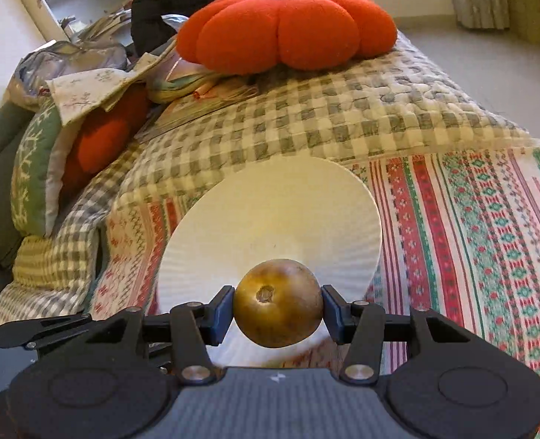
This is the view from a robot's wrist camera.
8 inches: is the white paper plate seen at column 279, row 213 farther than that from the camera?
yes
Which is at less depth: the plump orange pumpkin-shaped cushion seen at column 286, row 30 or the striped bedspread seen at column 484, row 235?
the striped bedspread
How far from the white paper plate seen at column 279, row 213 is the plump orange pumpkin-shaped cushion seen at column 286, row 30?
9.5 inches
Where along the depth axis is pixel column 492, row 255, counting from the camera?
7.2 inches
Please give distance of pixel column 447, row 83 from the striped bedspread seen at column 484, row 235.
7.8 inches
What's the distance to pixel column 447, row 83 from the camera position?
10.3 inches
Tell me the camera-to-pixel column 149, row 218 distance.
14.9 inches
